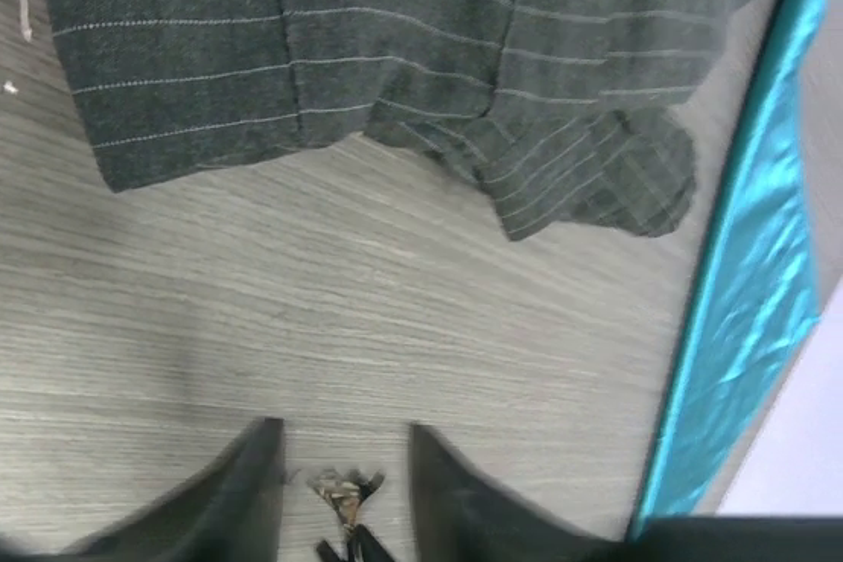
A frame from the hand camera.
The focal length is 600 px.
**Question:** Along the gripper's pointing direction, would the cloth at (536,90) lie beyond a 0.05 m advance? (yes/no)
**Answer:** yes

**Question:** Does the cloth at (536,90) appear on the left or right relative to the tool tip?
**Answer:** right

